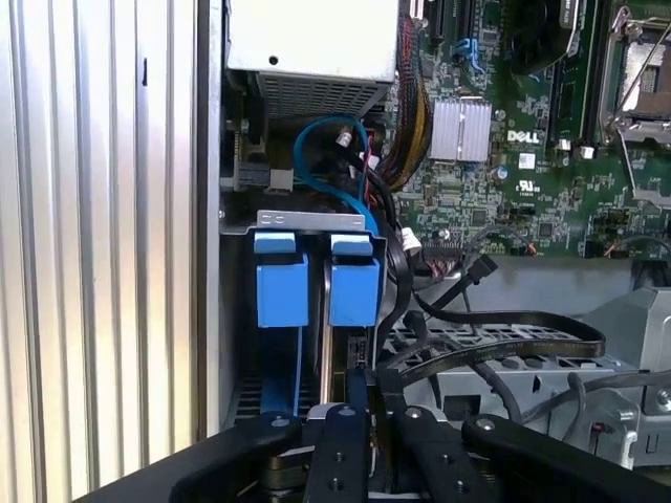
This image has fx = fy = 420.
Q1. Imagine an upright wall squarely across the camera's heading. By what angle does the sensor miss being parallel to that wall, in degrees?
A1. 81 deg.

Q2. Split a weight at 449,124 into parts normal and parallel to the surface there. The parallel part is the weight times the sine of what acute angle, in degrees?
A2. 4 deg.

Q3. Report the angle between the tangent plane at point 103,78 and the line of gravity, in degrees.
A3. 90 deg.

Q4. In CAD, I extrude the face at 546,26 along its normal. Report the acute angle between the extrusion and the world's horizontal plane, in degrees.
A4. 6 deg.

